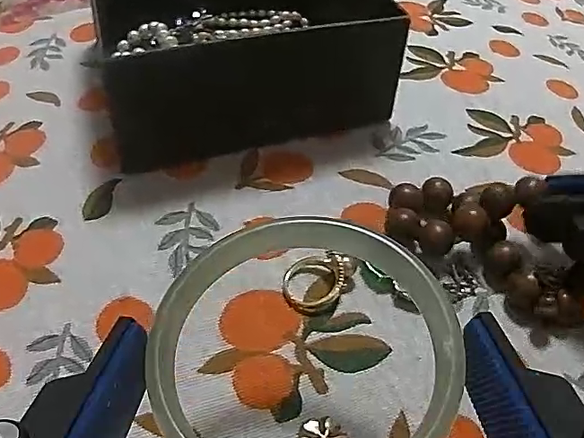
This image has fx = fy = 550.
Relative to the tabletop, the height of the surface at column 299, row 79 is 33 millimeters.
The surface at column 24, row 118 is 0 millimeters above the tabletop.
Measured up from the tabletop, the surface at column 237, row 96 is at 30 millimeters.
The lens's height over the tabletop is 158 millimeters.
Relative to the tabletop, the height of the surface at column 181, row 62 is 50 millimeters.
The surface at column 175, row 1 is 20 millimeters above the tabletop.
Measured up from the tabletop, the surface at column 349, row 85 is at 26 millimeters.
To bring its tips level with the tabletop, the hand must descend 42 millimeters.
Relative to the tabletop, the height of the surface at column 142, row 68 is 51 millimeters.
